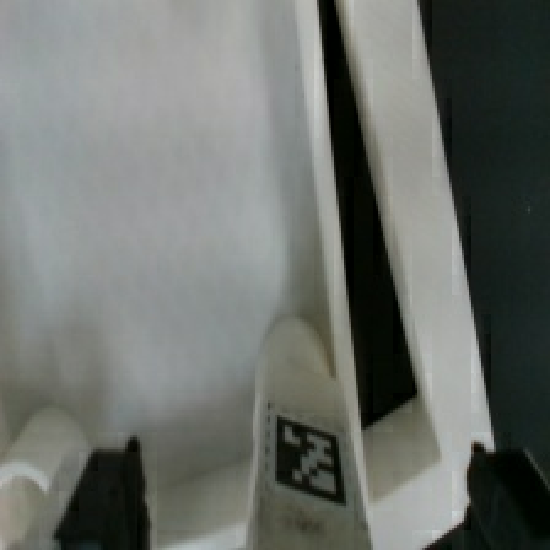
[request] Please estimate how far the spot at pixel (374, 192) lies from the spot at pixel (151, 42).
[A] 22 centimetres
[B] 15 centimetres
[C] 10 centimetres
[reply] C
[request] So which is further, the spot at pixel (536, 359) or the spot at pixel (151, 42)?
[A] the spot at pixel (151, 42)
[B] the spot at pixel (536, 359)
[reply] B
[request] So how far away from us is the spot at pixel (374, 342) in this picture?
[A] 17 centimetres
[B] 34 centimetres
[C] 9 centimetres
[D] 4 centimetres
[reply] A
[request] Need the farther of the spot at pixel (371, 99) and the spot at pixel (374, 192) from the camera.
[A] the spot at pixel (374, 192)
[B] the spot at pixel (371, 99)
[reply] A
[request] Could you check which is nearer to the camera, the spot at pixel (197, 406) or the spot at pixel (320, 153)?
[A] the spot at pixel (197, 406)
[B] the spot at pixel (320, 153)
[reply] B
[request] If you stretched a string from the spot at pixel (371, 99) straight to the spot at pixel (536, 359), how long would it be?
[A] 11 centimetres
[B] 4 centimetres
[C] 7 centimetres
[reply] A
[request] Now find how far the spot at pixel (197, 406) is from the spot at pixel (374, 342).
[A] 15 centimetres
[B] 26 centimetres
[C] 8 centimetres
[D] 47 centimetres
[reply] C
